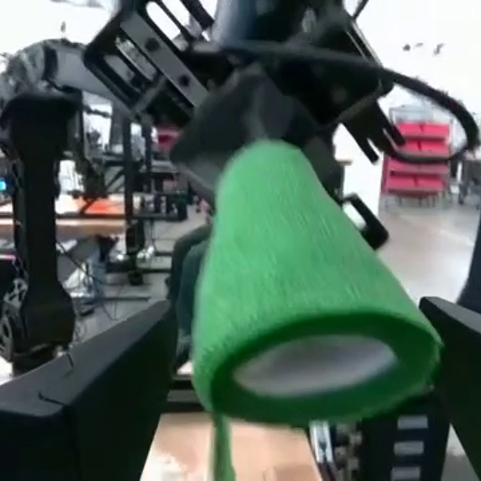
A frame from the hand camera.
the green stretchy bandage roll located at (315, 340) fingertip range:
3.6 cm
